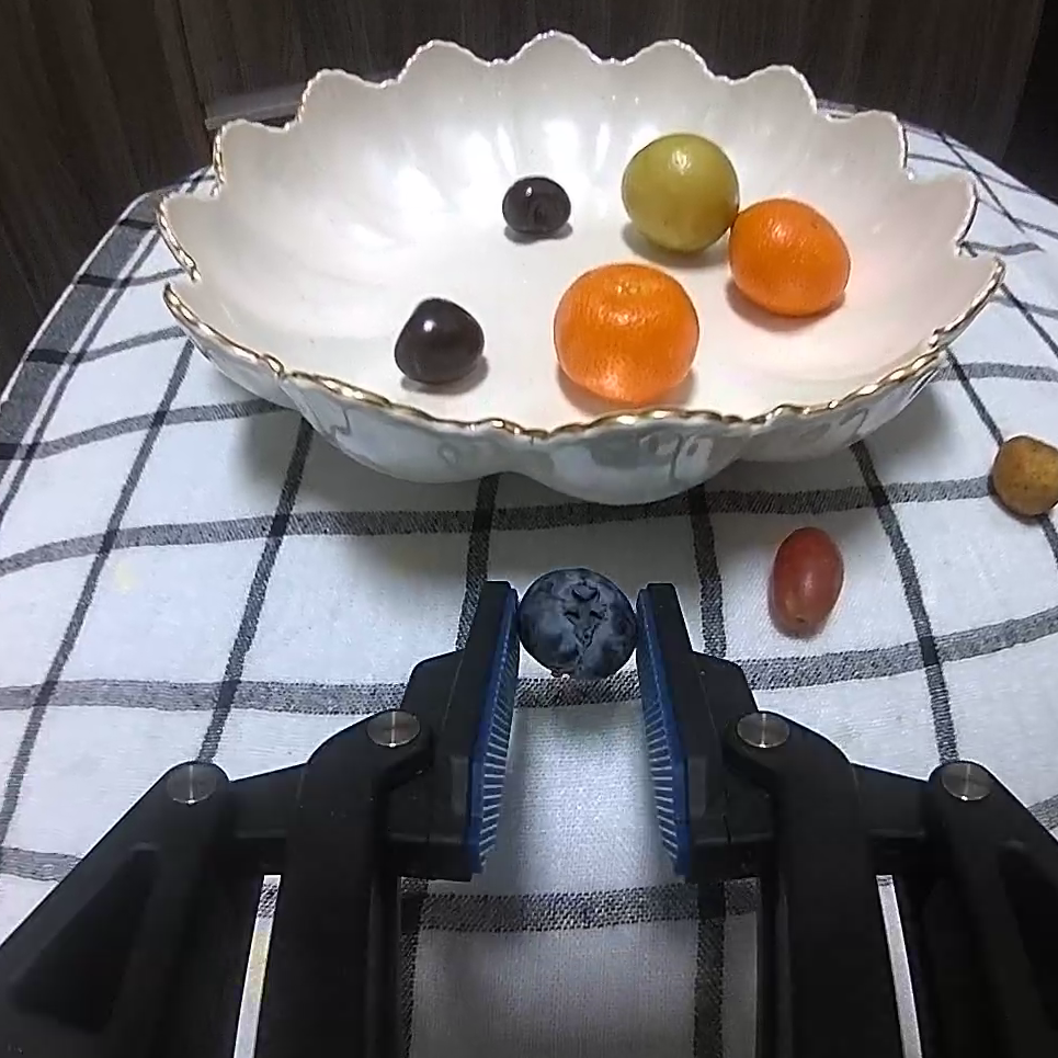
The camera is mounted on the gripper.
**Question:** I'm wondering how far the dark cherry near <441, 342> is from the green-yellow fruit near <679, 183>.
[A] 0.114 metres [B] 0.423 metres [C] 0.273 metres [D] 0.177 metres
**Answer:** A

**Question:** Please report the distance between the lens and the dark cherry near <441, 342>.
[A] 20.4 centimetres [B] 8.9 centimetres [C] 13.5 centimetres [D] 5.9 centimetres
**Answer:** A

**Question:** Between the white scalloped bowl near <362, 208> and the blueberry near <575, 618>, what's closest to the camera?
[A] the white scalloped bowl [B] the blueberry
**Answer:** B

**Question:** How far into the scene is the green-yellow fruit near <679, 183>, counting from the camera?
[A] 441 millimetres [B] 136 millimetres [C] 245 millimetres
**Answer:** C

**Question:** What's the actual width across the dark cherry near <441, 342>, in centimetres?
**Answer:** 2.5 centimetres

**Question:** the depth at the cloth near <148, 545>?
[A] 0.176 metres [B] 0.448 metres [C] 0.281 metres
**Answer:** A

